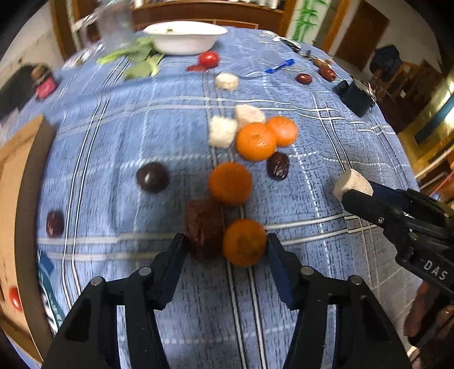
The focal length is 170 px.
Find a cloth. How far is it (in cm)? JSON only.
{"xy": [312, 203], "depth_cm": 15.0}
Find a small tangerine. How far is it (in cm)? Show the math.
Location: (244, 242)
Edges: (244, 218), (244, 267)
Apparent size = 267 − 218 = 49 px
Actual size ≈ 3.4 cm
Distance = focal length × actual size ÷ apparent size = 170 × 3.4 ÷ 49 = 11.8 cm
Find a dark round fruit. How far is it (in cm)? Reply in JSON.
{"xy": [153, 176], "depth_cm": 12.6}
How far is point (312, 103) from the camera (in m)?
0.211
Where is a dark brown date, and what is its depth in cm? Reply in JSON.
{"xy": [204, 228], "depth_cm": 11.2}
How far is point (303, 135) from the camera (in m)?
0.182
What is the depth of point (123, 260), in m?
0.110
